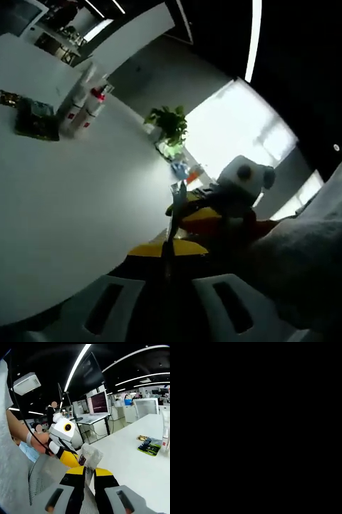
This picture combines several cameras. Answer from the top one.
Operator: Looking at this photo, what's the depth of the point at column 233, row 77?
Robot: 240.5 centimetres
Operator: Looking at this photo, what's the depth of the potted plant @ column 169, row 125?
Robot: 118.5 centimetres
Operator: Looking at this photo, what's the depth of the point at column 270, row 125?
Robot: 222.5 centimetres
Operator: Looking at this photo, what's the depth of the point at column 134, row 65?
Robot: 285.3 centimetres
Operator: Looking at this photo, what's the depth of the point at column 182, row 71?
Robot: 263.9 centimetres
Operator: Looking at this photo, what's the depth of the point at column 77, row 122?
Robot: 30.6 centimetres
